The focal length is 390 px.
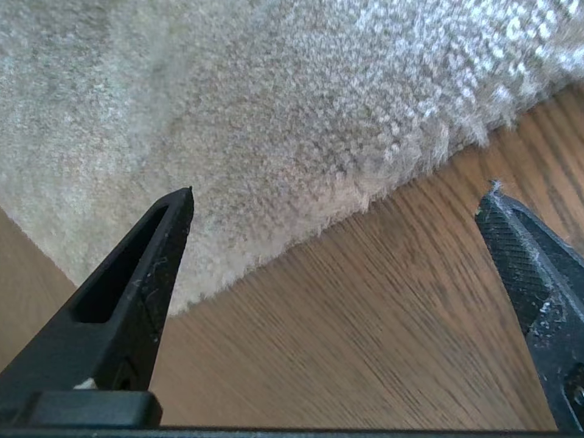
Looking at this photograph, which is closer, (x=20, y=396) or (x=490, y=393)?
(x=20, y=396)

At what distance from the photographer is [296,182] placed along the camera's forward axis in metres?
0.166

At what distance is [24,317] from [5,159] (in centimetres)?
20.9

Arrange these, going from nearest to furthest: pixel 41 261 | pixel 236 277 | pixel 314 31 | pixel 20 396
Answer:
pixel 20 396 < pixel 314 31 < pixel 236 277 < pixel 41 261

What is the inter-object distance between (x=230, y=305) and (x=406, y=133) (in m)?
0.155

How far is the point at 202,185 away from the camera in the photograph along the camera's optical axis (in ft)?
0.631

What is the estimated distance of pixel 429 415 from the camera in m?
0.206

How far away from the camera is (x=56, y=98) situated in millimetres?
211

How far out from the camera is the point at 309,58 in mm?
138

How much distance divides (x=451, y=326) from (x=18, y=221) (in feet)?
0.995

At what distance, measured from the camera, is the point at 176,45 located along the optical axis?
16.1cm

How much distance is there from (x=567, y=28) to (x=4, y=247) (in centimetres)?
40.4

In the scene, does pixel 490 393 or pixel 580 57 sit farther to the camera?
pixel 490 393

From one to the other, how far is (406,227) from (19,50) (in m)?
0.213

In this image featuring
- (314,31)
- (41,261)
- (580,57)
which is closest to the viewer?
(580,57)

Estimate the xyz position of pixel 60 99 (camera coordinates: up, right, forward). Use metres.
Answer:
(0.063, -0.121, 0.210)

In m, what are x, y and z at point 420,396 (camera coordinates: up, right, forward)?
(-0.094, 0.068, 0.204)

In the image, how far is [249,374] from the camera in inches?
10.61

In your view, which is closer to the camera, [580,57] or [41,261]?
[580,57]

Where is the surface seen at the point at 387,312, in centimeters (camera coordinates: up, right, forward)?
(-4.5, 4.6, 18.8)

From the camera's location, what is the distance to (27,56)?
206 millimetres

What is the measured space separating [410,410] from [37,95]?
26.6 cm

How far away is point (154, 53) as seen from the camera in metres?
0.169
